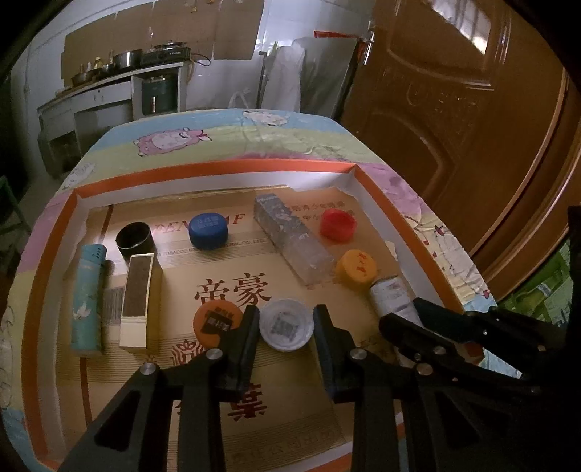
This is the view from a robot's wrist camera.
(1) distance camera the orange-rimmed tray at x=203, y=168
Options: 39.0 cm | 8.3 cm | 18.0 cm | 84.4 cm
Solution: 18.0 cm
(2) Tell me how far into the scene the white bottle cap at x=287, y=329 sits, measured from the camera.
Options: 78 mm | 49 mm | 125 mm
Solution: 125 mm
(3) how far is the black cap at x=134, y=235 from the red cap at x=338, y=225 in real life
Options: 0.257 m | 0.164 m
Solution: 0.164 m
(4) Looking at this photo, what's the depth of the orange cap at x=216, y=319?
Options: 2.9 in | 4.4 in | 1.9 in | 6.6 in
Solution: 4.4 in
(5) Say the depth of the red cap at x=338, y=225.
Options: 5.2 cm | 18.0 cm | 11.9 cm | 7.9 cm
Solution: 18.0 cm
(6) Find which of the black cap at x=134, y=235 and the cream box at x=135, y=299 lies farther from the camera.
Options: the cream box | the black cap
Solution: the black cap
